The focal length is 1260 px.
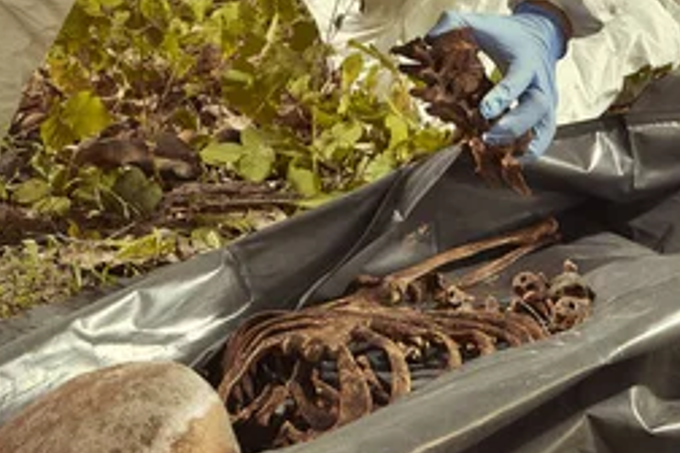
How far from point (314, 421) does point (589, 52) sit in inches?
50.7

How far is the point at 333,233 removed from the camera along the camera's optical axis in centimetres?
216

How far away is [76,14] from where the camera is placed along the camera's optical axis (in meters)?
3.07

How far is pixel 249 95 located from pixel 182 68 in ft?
1.69

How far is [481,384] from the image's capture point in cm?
140

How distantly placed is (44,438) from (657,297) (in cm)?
77

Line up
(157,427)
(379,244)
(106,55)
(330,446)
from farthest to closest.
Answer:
(106,55) → (379,244) → (157,427) → (330,446)

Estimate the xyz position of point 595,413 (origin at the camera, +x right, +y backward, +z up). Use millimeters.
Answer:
(288, -1419, -211)

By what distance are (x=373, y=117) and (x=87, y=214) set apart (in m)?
0.68

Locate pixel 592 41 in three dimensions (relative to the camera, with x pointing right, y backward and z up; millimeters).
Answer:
(554, -2711, 406)

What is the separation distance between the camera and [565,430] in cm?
142

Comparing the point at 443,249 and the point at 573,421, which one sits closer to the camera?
the point at 573,421

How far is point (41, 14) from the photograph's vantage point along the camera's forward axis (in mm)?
2618

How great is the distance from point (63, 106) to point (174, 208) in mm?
336

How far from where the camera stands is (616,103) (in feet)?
8.55

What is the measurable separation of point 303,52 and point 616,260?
3.45 ft

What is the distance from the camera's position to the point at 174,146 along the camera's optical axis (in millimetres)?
3115

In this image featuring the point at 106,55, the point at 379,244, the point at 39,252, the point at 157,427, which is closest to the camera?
the point at 157,427

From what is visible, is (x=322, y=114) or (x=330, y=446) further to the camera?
(x=322, y=114)

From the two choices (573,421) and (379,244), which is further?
(379,244)

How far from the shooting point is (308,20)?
2901mm

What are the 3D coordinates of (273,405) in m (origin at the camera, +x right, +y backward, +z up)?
(-0.09, -1.81, -0.25)

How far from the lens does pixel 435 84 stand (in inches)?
77.7
